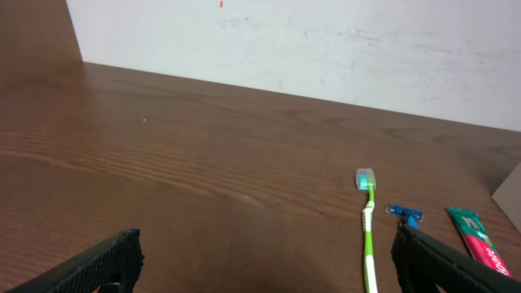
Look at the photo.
The side offset from the fingertips to the toothpaste tube works out to 23.1 cm to the right.
In the eye-in-hand camera, the up/down gap between the gripper's aim and the toothpaste tube is 14.5 cm down.
Along the gripper's pointing direction, the toothpaste tube lies ahead of the fingertips by 12.7 cm.
The toothbrush near x=366, y=181 lies roughly 29.7 cm from the fingertips.
